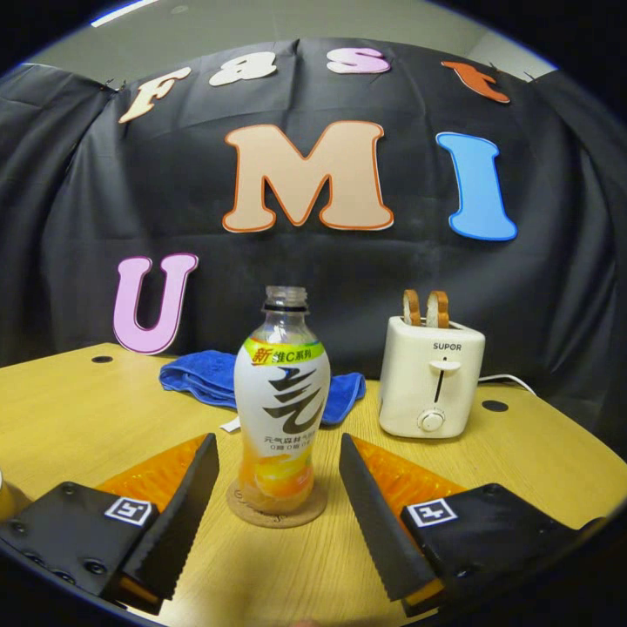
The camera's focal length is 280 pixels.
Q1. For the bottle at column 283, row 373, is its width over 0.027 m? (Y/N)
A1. Y

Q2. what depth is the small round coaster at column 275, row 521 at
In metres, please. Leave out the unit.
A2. 0.185

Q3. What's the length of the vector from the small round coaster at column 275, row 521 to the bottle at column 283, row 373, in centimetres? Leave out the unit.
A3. 17.2

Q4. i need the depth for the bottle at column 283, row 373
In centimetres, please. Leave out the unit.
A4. 14.9

